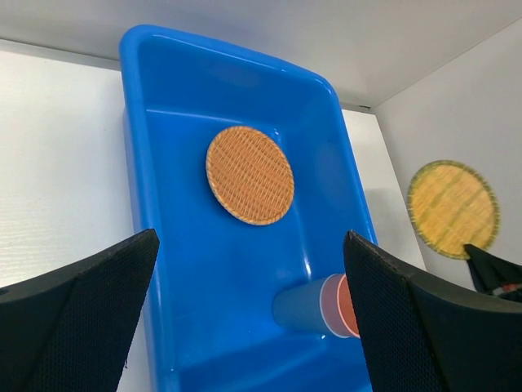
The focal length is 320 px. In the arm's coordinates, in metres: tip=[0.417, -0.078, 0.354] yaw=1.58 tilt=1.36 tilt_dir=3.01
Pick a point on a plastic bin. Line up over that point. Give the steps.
Plastic bin: at (192, 86)
Where the gripper would land: (108, 303)
Gap right in the picture ≈ 0.043 m
Gap up in the picture ≈ 0.317 m
Picture right, in the arm's axes = (cos(yaw), sin(yaw)) = (cos(1.58), sin(1.58)) = (-0.009, 1.000)
Picture up, in the arm's axes = (-sin(yaw), cos(yaw)) = (-1.000, -0.009)
Move = gap right · picture right + gap up · picture up = 0.043 · (-0.009, 1.000) + 0.317 · (-1.000, -0.009) = (-0.317, 0.040) m
New position = tip + move = (0.417, -0.078) + (-0.317, 0.040) = (0.100, -0.038) m
Length of the move = √((-0.317)² + 0.040²) = 0.320 m
Already lined up (within 0.02 m)? 0.320 ≥ 0.02, so no
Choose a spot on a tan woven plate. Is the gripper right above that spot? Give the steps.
Tan woven plate: at (249, 171)
Where the gripper would land: (108, 303)
Gap right in the picture ≈ 0.175 m
Gap up in the picture ≈ 0.227 m
Picture right, in the arm's axes = (cos(yaw), sin(yaw)) = (cos(1.58), sin(1.58)) = (-0.009, 1.000)
Picture up, in the arm's axes = (-sin(yaw), cos(yaw)) = (-1.000, -0.009)
Move = gap right · picture right + gap up · picture up = 0.175 · (-0.009, 1.000) + 0.227 · (-1.000, -0.009) = (-0.229, 0.173) m
New position = tip + move = (0.417, -0.078) + (-0.229, 0.173) = (0.188, 0.095) m
Length of the move = √((-0.229)² + 0.173²) = 0.287 m
Lined up (within 0.02 m)? 0.287 ≥ 0.02, so no
